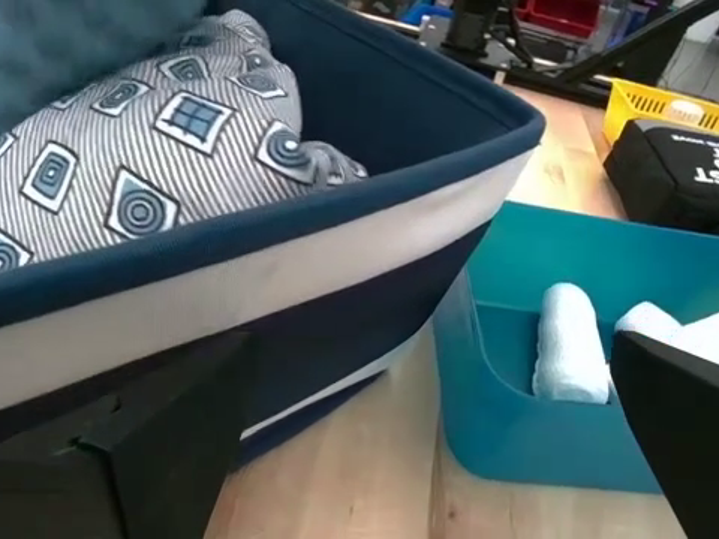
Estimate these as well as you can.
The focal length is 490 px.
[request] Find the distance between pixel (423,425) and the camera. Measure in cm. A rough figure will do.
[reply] Looks like 21 cm.
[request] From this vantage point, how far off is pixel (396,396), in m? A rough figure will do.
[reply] Close to 0.22 m.
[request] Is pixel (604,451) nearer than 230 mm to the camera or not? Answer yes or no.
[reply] Yes
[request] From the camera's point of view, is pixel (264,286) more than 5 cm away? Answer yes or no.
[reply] Yes
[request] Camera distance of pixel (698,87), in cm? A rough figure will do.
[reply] 313 cm from the camera.
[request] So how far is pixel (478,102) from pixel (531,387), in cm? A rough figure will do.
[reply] Estimated: 15 cm.
